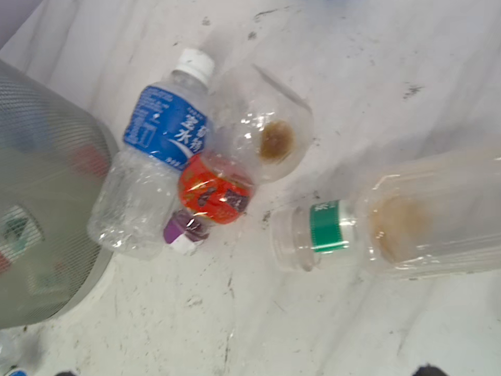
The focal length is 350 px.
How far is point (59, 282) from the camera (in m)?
0.297
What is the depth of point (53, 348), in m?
0.343
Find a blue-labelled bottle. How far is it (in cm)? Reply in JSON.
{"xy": [161, 142], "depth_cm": 26.4}
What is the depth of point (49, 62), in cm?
43.5
